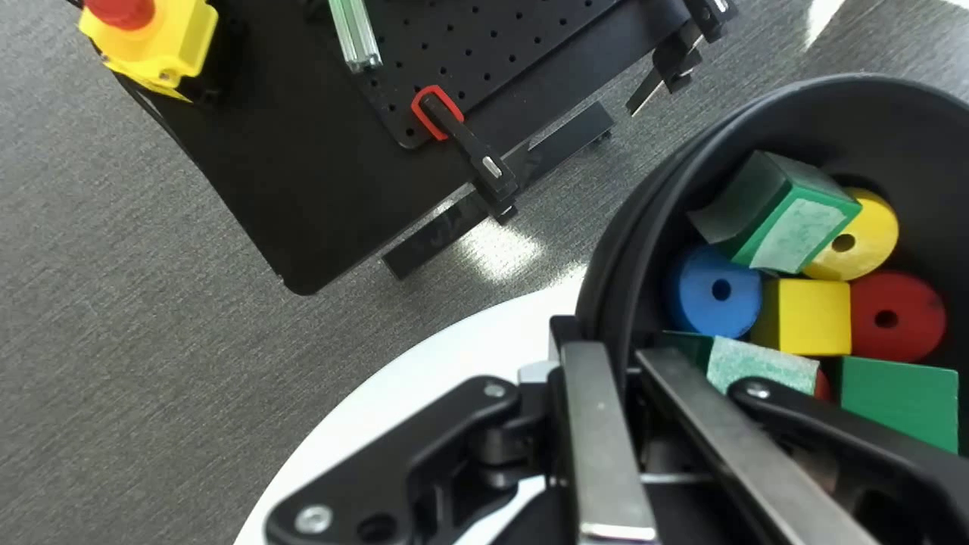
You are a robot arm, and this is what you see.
A straight line from the yellow block seen at (x=802, y=326) to the red disc seen at (x=896, y=305) would be 3.7cm long.
Width-wise, the yellow block seen at (x=802, y=326) comes in at 2.8cm.
